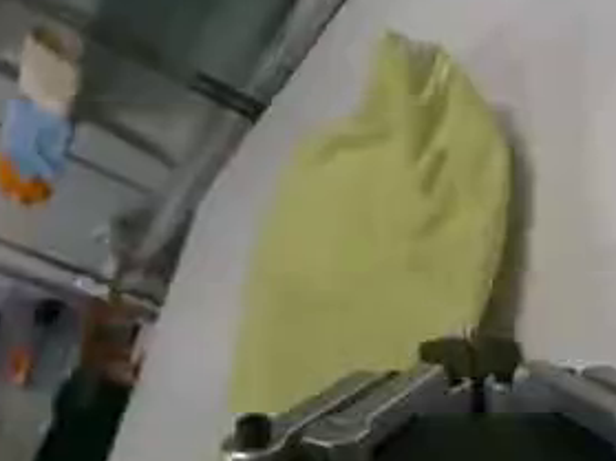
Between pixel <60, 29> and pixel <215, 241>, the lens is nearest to pixel <215, 241>.
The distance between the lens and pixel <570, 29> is 0.3 m.
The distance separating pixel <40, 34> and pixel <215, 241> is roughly 1.0 m.
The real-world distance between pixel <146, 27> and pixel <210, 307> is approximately 0.8 m.
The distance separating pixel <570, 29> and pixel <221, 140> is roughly 1.4 m.
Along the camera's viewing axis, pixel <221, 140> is 1.6 m out.
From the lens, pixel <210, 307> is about 0.7 m away.
